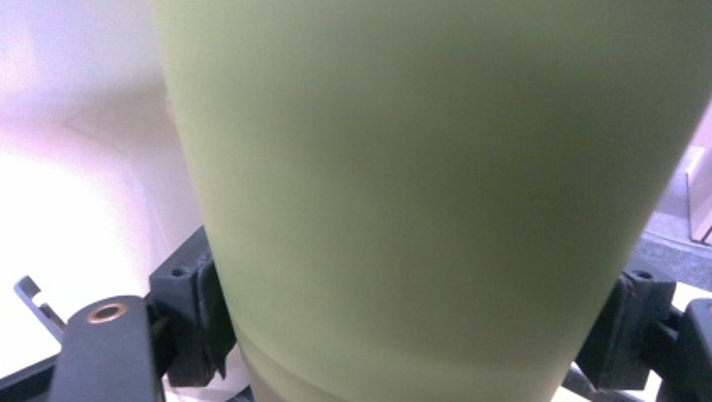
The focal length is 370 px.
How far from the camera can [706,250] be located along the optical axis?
1.237 meters

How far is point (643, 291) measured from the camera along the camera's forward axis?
64 millimetres

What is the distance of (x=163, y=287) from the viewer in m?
0.065

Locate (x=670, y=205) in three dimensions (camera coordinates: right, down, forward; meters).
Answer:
(1.281, 0.017, 1.489)

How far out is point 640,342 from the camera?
68mm

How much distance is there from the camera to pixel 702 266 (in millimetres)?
1179

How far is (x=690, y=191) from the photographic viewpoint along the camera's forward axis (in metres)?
1.513

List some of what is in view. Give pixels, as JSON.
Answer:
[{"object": "matte green metal bottle", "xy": [420, 183]}]

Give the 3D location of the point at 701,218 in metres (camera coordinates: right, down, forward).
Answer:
(1.227, 0.063, 1.303)

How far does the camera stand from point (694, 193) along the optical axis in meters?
1.474

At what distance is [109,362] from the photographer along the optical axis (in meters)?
0.051
